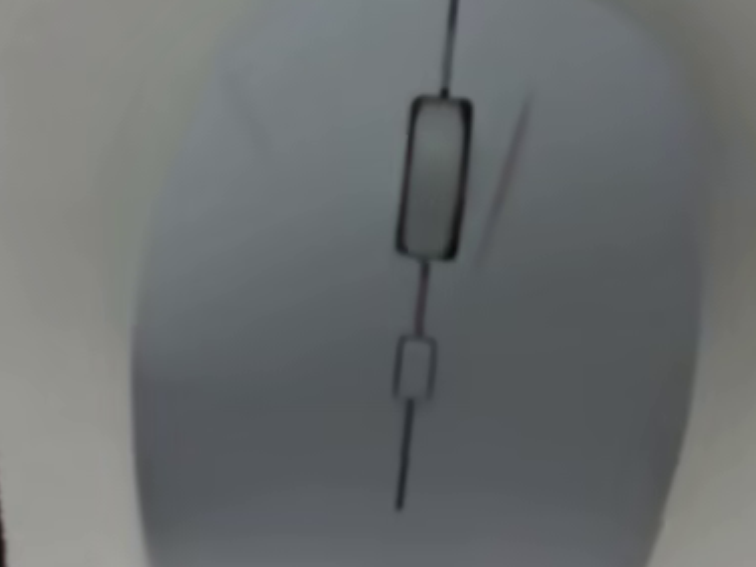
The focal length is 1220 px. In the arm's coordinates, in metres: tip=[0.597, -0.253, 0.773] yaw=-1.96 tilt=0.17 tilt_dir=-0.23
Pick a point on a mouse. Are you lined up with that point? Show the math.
Mouse: at (419, 308)
Going straight down, the gripper lands at: (372, 446)
Error right in the picture ≈ 0.005 m
Error up in the picture ≈ 0.014 m
Picture right, in the arm's axes = (cos(yaw), sin(yaw)) = (cos(-1.96), sin(-1.96)) = (-0.379, -0.925)
Picture up, in the arm's axes = (-sin(yaw), cos(yaw)) = (0.925, -0.379)
Move = error right * picture right + error up * picture up = 0.005 * (-0.379, -0.925) + 0.014 * (0.925, -0.379) = (0.011, -0.010) m
Goal = tip + move = (0.597, -0.253) + (0.011, -0.010) = (0.608, -0.263) m
Distance to move = sqrt(0.011^2 + (-0.010)^2) = 0.015 m
Lined up (within 0.02 m)? 0.015 < 0.02, so yes
